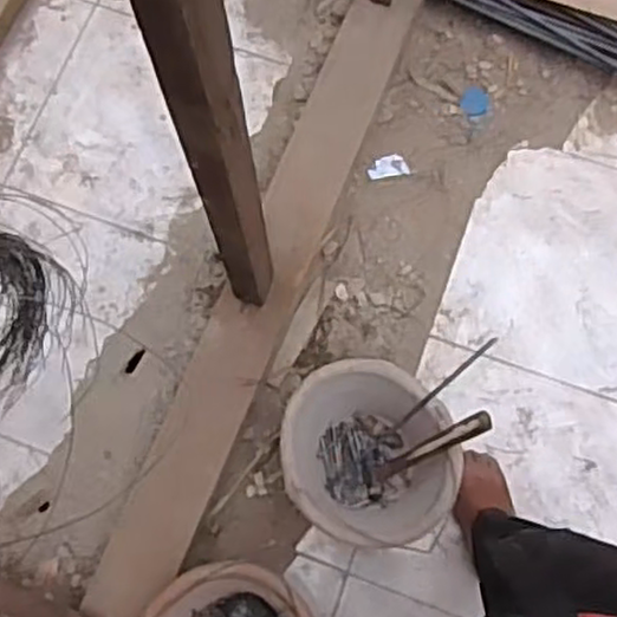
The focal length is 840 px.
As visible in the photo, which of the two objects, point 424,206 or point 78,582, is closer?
point 78,582

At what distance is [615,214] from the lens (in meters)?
1.428

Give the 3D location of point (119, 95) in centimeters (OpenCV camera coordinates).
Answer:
(-34.3, -38.8, 151.5)

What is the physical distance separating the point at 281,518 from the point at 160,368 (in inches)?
12.36

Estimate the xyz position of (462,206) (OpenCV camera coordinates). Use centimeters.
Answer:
(26.8, -17.7, 145.3)

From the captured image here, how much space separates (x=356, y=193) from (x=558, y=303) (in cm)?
38.8

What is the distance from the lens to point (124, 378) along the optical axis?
4.576 feet

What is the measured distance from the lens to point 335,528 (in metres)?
1.183

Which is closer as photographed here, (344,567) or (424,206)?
(344,567)

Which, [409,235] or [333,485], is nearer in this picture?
[333,485]

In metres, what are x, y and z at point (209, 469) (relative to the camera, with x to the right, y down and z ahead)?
(-0.151, 0.246, 1.293)

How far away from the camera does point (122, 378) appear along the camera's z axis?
1.396 metres

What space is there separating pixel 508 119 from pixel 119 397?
828mm

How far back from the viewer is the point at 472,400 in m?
1.356

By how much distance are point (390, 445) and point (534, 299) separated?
35.0 centimetres

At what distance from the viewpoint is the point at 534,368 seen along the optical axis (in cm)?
138.0

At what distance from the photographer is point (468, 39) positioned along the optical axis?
1522 mm

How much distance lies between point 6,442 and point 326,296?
570 millimetres

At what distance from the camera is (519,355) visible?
1.386 metres

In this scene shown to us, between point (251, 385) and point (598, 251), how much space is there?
62.8 cm

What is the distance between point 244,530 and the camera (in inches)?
52.25
